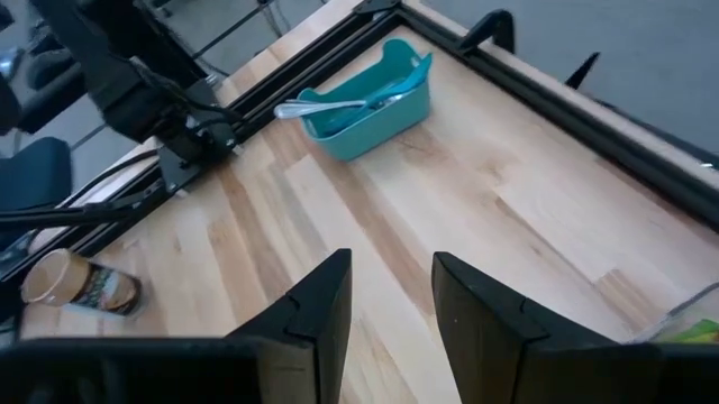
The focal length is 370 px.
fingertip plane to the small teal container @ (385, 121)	33.3 cm
